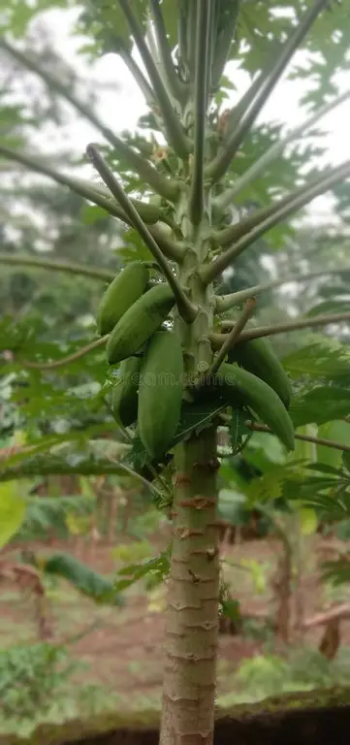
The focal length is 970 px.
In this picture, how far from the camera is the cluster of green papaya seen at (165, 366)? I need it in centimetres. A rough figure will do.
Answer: about 166 cm
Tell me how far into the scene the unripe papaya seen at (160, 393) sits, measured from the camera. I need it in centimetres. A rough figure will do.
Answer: about 163 cm
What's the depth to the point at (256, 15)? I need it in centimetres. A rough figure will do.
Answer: about 228 cm
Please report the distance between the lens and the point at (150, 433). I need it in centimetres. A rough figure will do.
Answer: about 163 cm
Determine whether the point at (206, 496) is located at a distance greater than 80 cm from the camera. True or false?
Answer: true
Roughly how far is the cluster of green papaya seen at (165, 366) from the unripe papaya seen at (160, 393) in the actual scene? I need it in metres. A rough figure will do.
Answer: about 0.06 m
